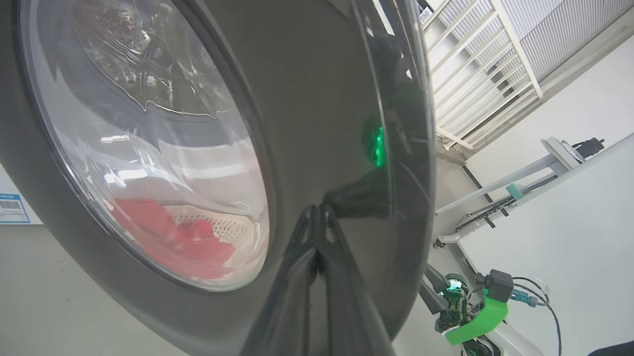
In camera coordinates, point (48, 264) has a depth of 461 millimeters.
